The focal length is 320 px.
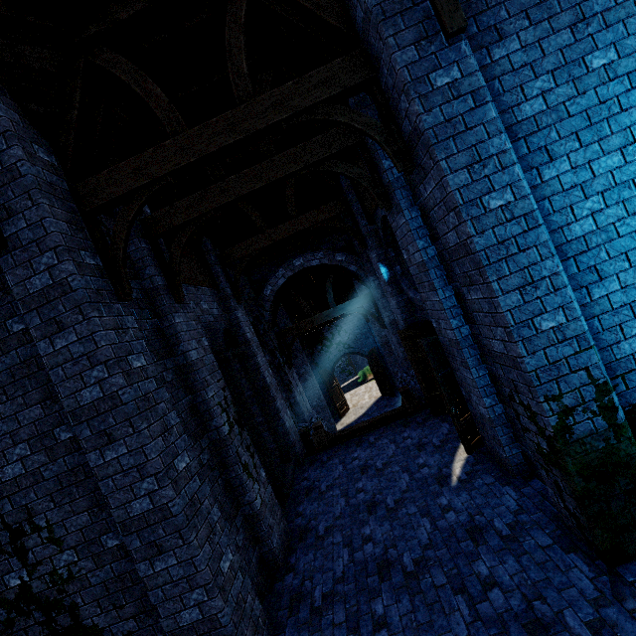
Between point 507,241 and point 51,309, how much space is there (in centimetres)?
542

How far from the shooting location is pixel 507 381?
4.21 meters

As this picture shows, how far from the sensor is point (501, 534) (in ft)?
15.3

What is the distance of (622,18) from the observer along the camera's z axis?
371 cm

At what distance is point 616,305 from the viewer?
3830mm

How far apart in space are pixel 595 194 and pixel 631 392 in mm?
2426

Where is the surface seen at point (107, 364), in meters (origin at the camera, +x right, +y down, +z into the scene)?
(-2.54, 0.56, 3.84)

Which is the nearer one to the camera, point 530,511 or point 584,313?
point 584,313

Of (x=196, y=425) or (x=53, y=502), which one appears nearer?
(x=53, y=502)

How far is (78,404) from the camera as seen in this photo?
152 inches

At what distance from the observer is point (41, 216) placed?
12.5 feet

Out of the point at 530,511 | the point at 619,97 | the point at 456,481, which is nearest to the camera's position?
the point at 619,97

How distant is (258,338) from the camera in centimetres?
1189

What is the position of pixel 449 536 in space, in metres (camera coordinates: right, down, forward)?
(2.07, 3.43, 5.00)

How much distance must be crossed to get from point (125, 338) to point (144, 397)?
0.82 metres

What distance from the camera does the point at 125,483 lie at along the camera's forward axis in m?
3.88

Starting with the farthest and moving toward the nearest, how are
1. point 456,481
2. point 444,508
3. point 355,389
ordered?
point 355,389
point 456,481
point 444,508

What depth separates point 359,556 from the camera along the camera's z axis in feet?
17.6

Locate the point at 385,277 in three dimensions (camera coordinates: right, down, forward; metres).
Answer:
(1.97, -1.18, 9.33)

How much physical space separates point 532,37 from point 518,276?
113 inches

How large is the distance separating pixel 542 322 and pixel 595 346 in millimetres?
925

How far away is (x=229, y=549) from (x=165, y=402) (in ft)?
7.39

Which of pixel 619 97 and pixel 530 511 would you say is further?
pixel 530 511
